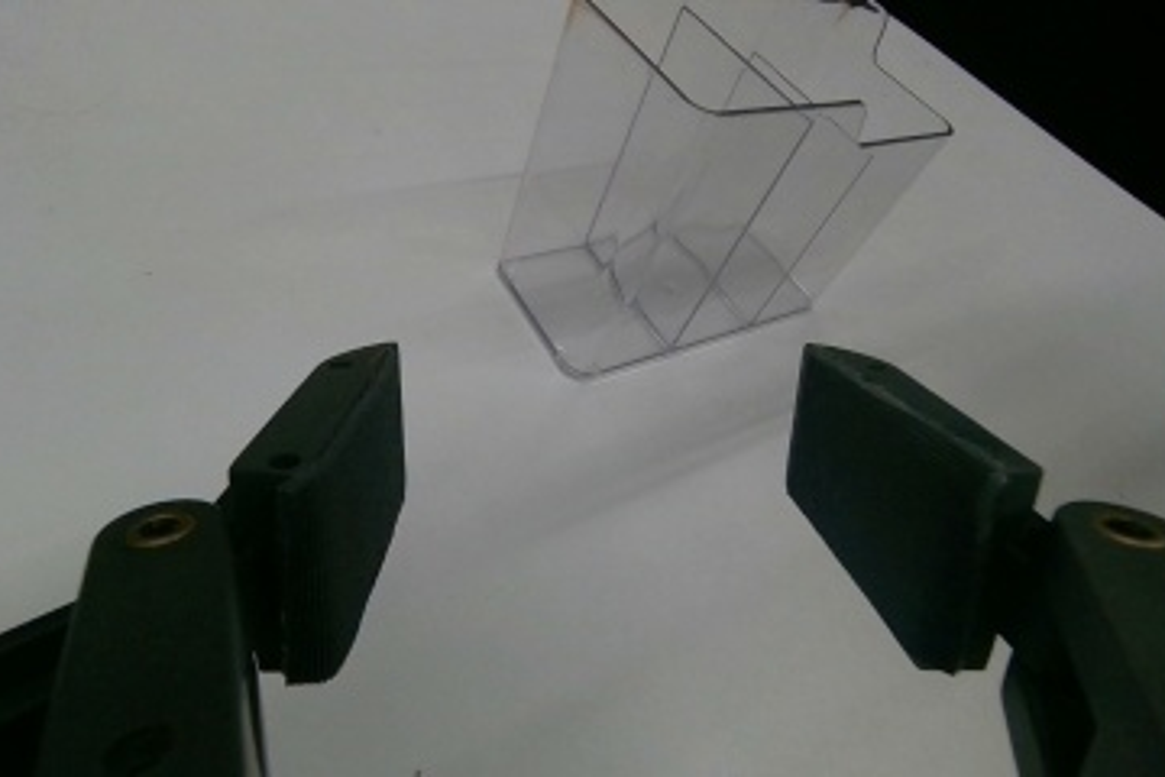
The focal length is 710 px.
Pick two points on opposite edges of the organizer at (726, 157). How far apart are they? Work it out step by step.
Physical span ≈ 13.3 cm
Opposite edges: (519, 189), (904, 189)
Span in the image = 904 − 519 = 385 px
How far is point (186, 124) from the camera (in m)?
0.263
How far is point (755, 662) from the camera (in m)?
0.193
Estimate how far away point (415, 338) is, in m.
0.230
